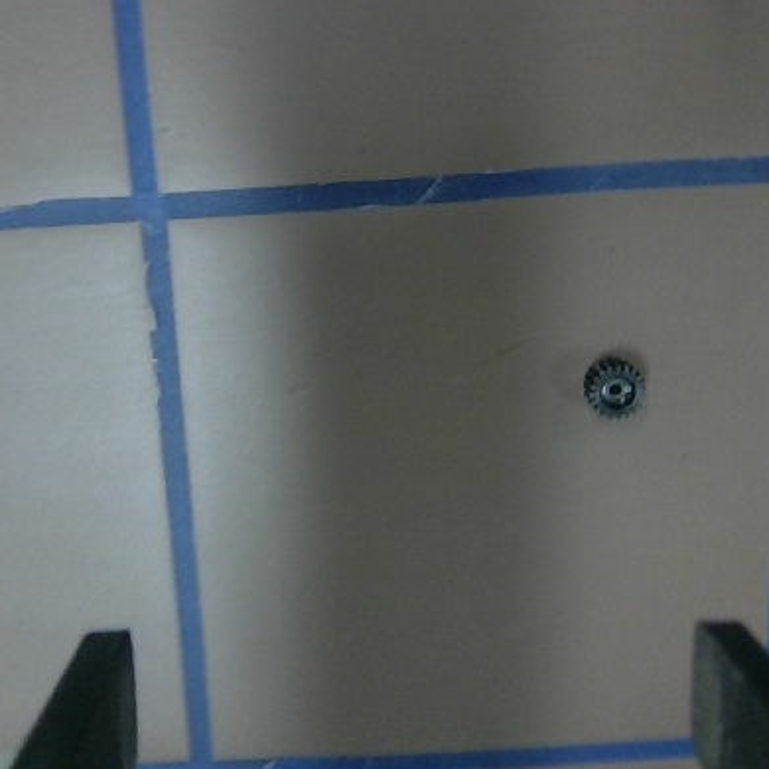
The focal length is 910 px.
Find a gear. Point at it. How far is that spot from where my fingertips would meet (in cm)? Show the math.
Where the fingertips would meet: at (407, 643), depth ~ 16.0 cm
Gear: at (614, 381), depth ~ 34.4 cm
Forward = object depth - fingertip depth = 34.4 - 16.0 = 18.4 cm
Right of the fingertips ~ 9.2 cm
Down from the fingertips ~ -3.2 cm
Straight-line distance = sqrt(forward**2 + right**2 + down**2) = sqrt(18.4**2 + 9.2**2 + (-3.2)**2) = 20.8 cm
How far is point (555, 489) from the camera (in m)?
0.360
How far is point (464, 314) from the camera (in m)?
0.344
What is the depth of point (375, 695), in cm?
38.3
